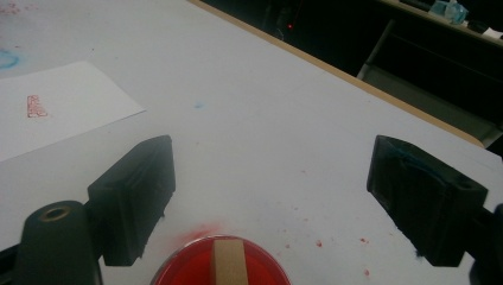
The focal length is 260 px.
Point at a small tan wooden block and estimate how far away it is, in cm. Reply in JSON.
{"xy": [228, 254], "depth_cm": 12.8}
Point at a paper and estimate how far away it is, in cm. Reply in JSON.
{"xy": [62, 101], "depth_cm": 23.1}
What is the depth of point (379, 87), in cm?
155.0
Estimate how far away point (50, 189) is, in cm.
16.8
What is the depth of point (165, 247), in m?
0.158
